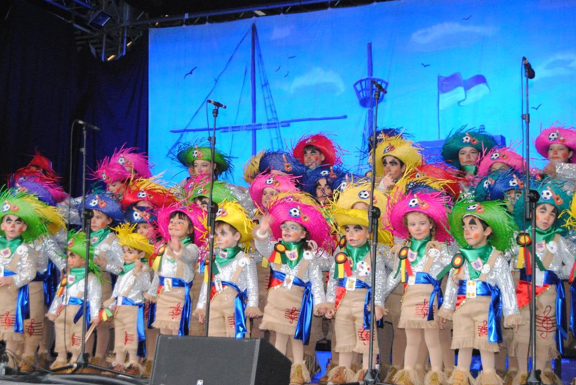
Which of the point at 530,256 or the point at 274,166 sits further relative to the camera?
the point at 274,166

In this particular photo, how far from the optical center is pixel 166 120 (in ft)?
27.3

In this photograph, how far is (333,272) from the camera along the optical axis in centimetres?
511

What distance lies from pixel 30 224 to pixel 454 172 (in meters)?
3.32

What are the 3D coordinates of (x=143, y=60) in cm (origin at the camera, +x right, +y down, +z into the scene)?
(-165, -151, 853)

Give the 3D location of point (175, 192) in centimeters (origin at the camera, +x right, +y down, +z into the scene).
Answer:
(-92, 0, 609)

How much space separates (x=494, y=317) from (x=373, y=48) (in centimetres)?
381

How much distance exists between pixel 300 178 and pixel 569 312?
2.23m

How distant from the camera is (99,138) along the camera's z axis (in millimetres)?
8558

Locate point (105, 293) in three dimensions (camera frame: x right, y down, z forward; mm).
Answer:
(-1439, 795, 5871)

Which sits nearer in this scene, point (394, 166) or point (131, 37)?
point (394, 166)

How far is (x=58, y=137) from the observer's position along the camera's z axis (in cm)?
861

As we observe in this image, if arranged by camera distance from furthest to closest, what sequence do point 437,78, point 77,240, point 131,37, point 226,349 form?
point 131,37 → point 437,78 → point 77,240 → point 226,349

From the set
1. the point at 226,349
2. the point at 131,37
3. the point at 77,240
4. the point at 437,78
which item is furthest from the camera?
the point at 131,37

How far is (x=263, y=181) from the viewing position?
5.73 metres

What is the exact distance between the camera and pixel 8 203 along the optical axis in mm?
5877

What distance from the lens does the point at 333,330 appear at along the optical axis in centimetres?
544

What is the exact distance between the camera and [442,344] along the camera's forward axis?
489 cm

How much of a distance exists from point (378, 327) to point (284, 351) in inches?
26.3

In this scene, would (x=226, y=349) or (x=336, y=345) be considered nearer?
(x=226, y=349)

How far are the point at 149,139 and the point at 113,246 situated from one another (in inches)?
107

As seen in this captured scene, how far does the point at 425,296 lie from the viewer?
4.72 metres

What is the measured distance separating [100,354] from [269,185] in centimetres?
186
